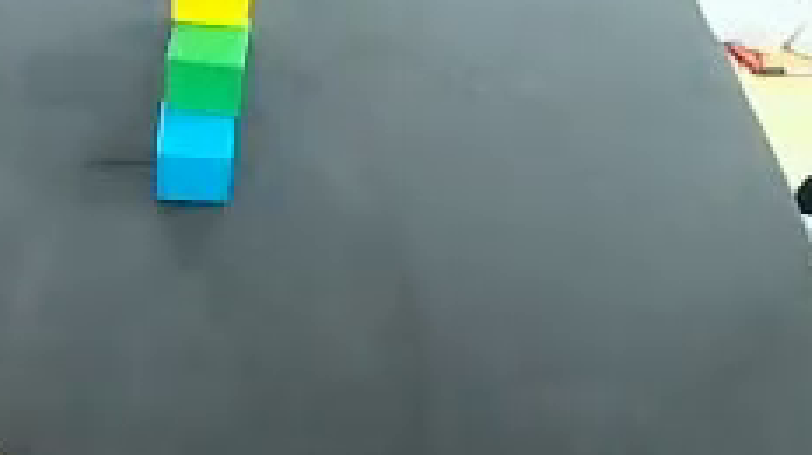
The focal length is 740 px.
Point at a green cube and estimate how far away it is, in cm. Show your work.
Position in the image: (208, 57)
Opposite edges: (201, 109), (211, 25)
Span in pixels = sqrt((211 - 201)^2 + (109 - 25)^2) = 85 px
Physical span: about 3.3 cm
Depth = focal length * physical span / span in pixels = 740 * 3.3 / 85 = 28.7 cm
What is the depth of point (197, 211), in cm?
30.9
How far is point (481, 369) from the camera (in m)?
0.289
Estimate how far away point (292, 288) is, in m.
0.296
